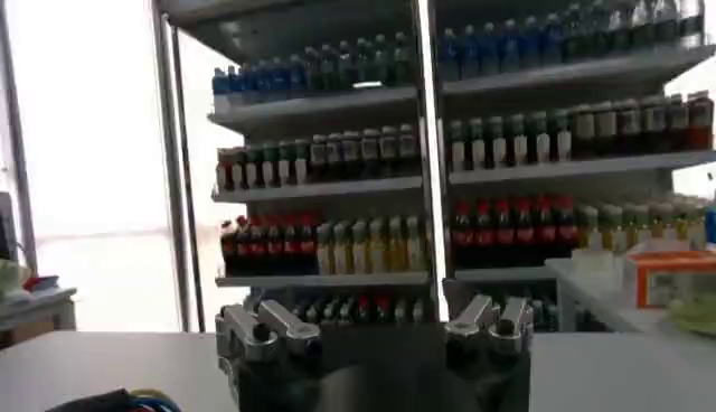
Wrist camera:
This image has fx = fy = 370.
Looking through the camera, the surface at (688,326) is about 58.4 centimeters away.
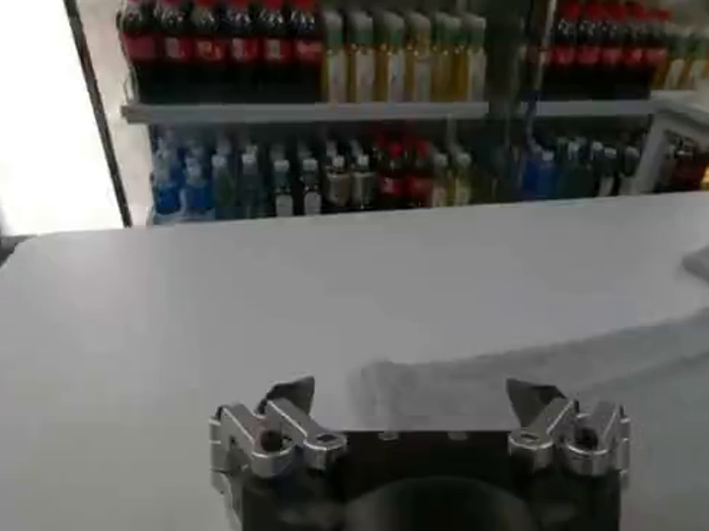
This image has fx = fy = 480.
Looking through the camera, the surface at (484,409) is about 28.9 centimeters away.
